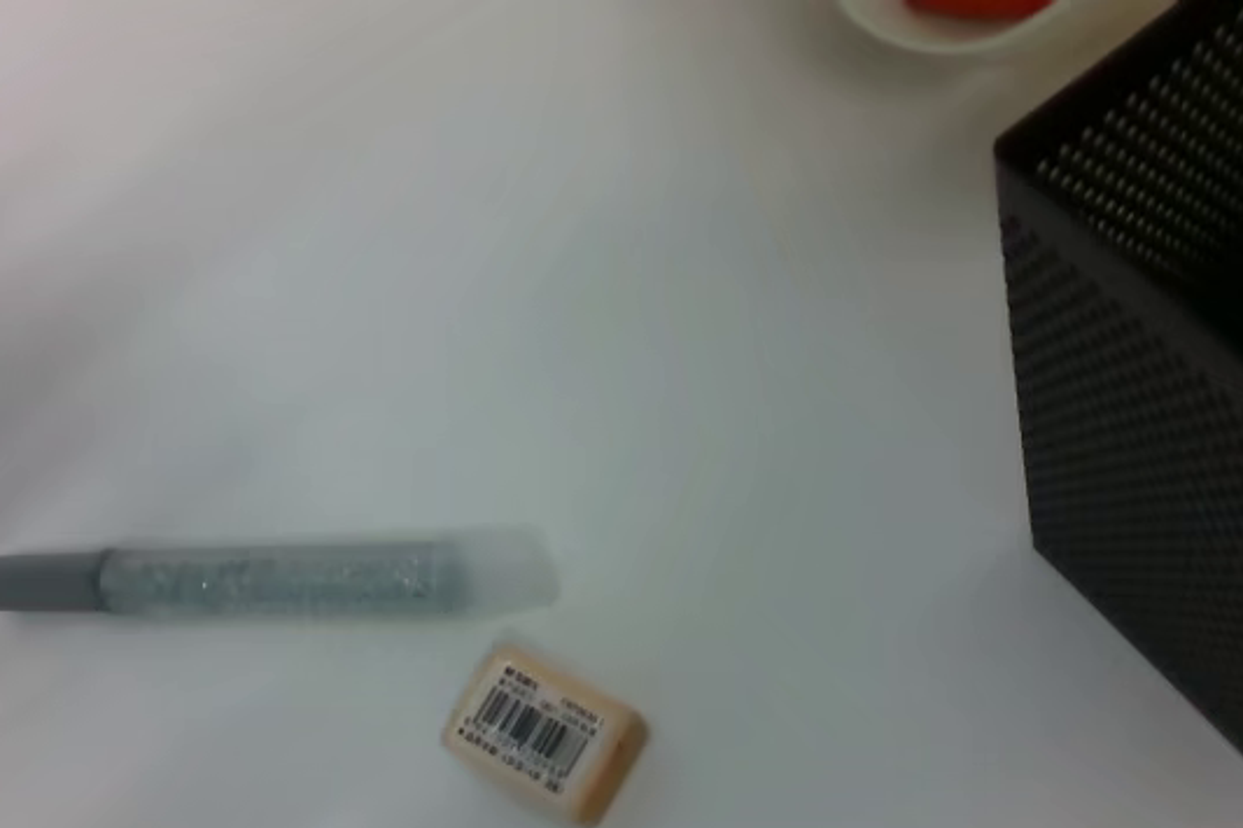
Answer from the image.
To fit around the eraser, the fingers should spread 1 inch.
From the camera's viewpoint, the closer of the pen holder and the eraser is the pen holder.
